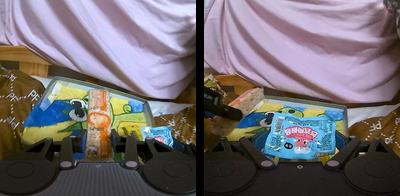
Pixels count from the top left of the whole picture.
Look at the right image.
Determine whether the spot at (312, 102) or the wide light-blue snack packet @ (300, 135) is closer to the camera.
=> the wide light-blue snack packet @ (300, 135)
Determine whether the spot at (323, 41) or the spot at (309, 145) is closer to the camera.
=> the spot at (309, 145)
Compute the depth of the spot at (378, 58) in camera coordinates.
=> 14.4 in
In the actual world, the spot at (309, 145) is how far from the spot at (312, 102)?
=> 11.1 in
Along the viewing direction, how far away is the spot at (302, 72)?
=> 14.6 in
